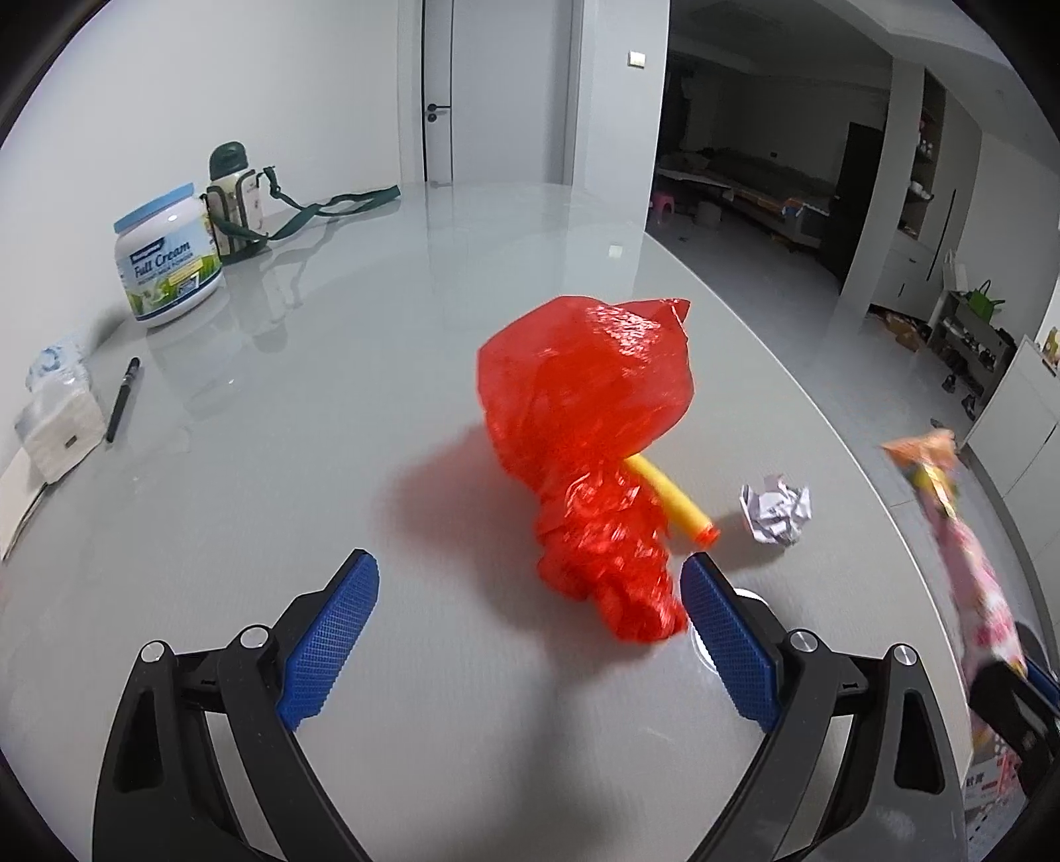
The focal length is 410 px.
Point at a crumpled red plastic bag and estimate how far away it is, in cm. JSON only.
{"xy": [589, 431], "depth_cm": 13.9}
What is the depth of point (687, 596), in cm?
10.5
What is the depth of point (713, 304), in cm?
36.4
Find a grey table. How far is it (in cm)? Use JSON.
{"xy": [397, 333], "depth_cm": 29.7}
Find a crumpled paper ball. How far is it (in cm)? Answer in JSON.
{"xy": [776, 507], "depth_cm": 15.9}
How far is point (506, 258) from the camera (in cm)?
41.3
